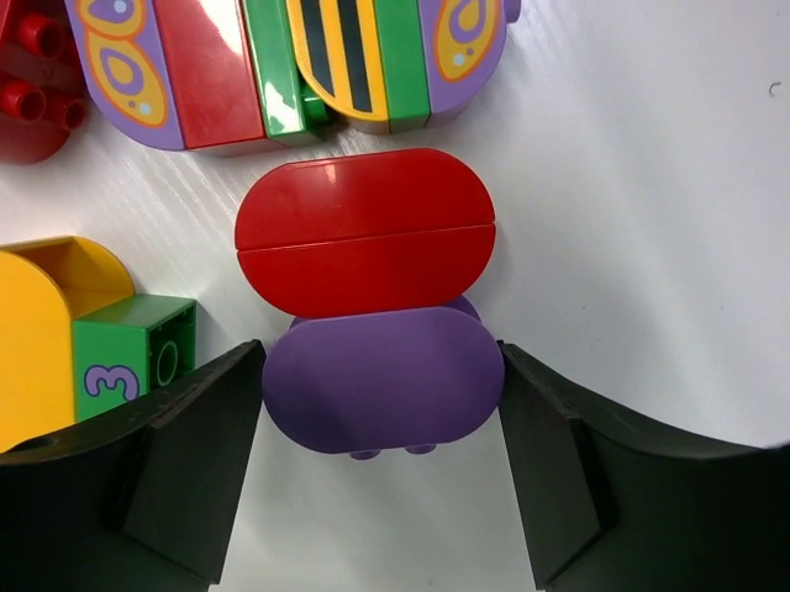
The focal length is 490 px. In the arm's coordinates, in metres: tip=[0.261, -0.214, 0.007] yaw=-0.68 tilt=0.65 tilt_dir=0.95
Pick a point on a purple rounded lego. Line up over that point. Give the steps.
Purple rounded lego: pixel (383, 378)
Spot straight below the gripper: (377, 356)
Error right in the image ≈ 0.004 m
Error up in the image ≈ 0.006 m (measured in the arm's xy plane; from this camera angle, the point appears below the landing spot)
Image right, in the arm's axes = (cos(yaw), sin(yaw)) = (cos(-0.68), sin(-0.68)) = (0.778, -0.629)
Image up, in the arm's axes = (-sin(yaw), cos(yaw)) = (0.629, 0.778)
Move = error right × image right + error up × image up = 0.004 × (0.778, -0.629) + 0.006 × (0.629, 0.778) = (0.007, 0.002) m
Goal = tip + move = (0.261, -0.214) + (0.007, 0.002) = (0.268, -0.212) m
Length of the move = √(0.007² + 0.002²) = 0.007 m
Lined up before the move (within 0.02 m)? 0.007 < 0.02, so yes
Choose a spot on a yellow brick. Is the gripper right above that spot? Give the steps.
Yellow brick: pixel (37, 333)
Spot straight below the gripper: (377, 356)
Error right in the image ≈ -0.084 m
Error up in the image ≈ 0.016 m
Image right, in the arm's axes = (cos(yaw), sin(yaw)) = (cos(-0.68), sin(-0.68)) = (0.778, -0.629)
Image up, in the arm's axes = (-sin(yaw), cos(yaw)) = (0.629, 0.778)
Move = error right × image right + error up × image up = -0.084 × (0.778, -0.629) + 0.016 × (0.629, 0.778) = (-0.055, 0.065) m
Goal = tip + move = (0.261, -0.214) + (-0.055, 0.065) = (0.206, -0.149) m
Length of the move = √((-0.055)² + 0.065²) = 0.085 m
Lined up (within 0.02 m)? 0.085 ≥ 0.02, so no
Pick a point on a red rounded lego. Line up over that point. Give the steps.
Red rounded lego: pixel (365, 236)
Spot straight below the gripper: (377, 356)
Error right in the image ≈ 0.001 m
Error up in the image ≈ 0.040 m
Image right, in the arm's axes = (cos(yaw), sin(yaw)) = (cos(-0.68), sin(-0.68)) = (0.778, -0.629)
Image up, in the arm's axes = (-sin(yaw), cos(yaw)) = (0.629, 0.778)
Move = error right × image right + error up × image up = 0.001 × (0.778, -0.629) + 0.040 × (0.629, 0.778) = (0.026, 0.030) m
Goal = tip + move = (0.261, -0.214) + (0.026, 0.030) = (0.287, -0.184) m
Length of the move = √(0.026² + 0.030²) = 0.040 m
Lined up before the move (within 0.02 m)? 0.040 ≥ 0.02, so no
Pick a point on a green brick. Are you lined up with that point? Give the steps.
Green brick: pixel (131, 358)
Spot straight below the gripper: (377, 356)
Error right in the image ≈ -0.061 m
Error up in the image ≈ 0.009 m
Image right, in the arm's axes = (cos(yaw), sin(yaw)) = (cos(-0.68), sin(-0.68)) = (0.778, -0.629)
Image up, in the arm's axes = (-sin(yaw), cos(yaw)) = (0.629, 0.778)
Move = error right × image right + error up × image up = -0.061 × (0.778, -0.629) + 0.009 × (0.629, 0.778) = (-0.042, 0.045) m
Goal = tip + move = (0.261, -0.214) + (-0.042, 0.045) = (0.219, -0.169) m
Length of the move = √((-0.042)² + 0.045²) = 0.062 m
Lined up (within 0.02 m)? 0.062 ≥ 0.02, so no
